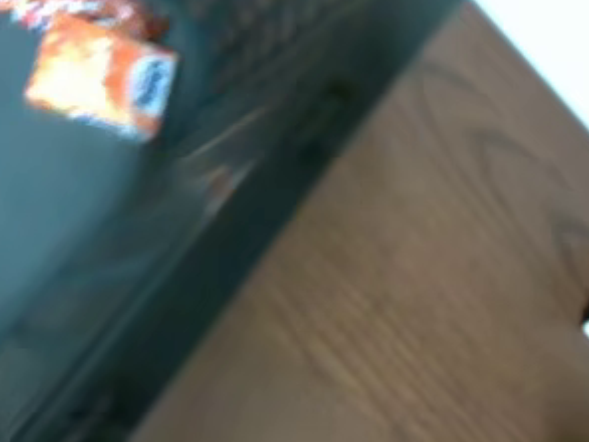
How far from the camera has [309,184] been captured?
0.175m

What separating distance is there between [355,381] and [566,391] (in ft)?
0.696

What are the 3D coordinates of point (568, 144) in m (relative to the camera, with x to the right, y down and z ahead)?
(0.257, -0.072, 0.609)

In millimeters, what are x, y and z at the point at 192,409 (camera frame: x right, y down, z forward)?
(-69, 126, 427)

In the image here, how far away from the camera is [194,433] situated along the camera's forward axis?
0.425 metres

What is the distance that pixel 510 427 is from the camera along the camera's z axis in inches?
20.81

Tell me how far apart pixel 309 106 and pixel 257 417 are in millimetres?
315

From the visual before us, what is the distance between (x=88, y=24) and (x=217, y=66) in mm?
86

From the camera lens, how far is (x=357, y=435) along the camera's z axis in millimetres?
471

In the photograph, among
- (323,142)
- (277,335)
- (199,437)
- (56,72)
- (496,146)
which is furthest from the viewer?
(496,146)

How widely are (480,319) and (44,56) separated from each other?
381 millimetres

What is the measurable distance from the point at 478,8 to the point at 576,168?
0.568 feet

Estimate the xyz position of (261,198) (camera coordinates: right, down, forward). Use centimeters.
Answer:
(-0.8, -0.6, 16.8)

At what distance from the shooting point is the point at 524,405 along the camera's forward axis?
0.538m

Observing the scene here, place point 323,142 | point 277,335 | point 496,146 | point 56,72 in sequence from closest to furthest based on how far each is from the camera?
point 323,142
point 56,72
point 277,335
point 496,146

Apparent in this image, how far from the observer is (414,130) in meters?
0.540

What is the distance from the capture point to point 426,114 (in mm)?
548

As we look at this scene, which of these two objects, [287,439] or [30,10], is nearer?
[30,10]

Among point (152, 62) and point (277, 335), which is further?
point (277, 335)

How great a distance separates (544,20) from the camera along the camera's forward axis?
0.568 metres

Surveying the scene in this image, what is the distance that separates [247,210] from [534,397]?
0.462 metres

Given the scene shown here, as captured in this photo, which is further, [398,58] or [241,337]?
[241,337]

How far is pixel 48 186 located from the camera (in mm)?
382
